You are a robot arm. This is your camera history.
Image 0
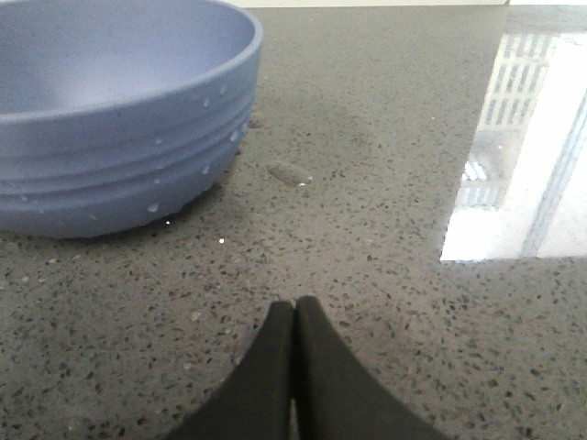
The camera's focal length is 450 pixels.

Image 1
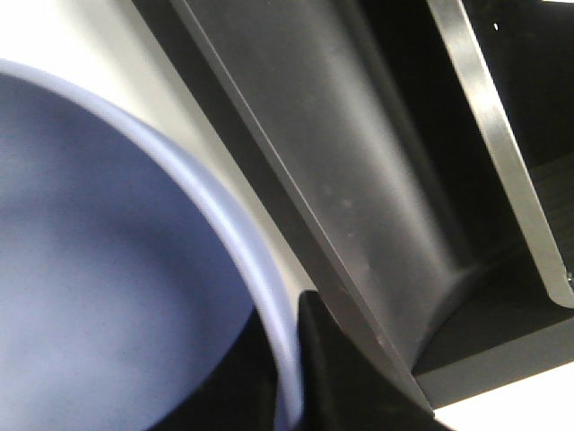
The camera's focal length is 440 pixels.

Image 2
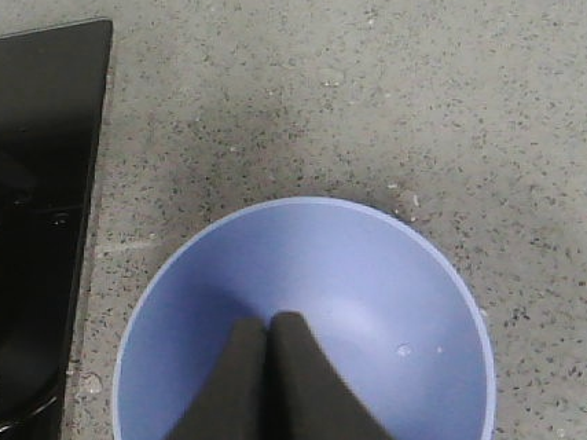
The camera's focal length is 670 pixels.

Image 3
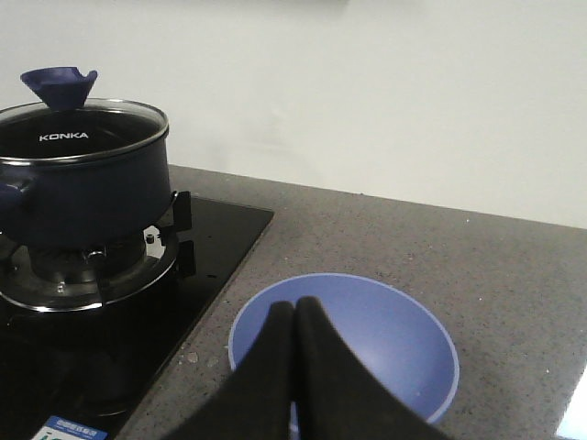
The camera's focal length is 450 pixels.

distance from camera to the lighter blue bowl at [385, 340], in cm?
35.3 centimetres or so.
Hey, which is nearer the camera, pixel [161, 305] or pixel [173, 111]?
Looks like pixel [161, 305].
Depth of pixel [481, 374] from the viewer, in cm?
Estimated at 37.2 centimetres.
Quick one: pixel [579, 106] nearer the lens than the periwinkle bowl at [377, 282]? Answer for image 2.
no
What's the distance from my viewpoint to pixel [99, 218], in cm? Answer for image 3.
The depth is 38.3 centimetres.
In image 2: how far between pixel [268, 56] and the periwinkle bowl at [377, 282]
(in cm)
It's about 18.5 centimetres.
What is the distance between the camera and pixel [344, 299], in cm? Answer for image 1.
Estimated at 30.3 centimetres.
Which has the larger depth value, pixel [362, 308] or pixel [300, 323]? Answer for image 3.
The farther one is pixel [362, 308].
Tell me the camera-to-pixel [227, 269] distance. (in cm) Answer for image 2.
31.5 centimetres, roughly.
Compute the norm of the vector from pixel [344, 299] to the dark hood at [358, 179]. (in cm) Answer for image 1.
That's roughly 8.3 centimetres.
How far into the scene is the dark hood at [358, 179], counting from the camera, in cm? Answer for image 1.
Somewhere near 30.2 centimetres.
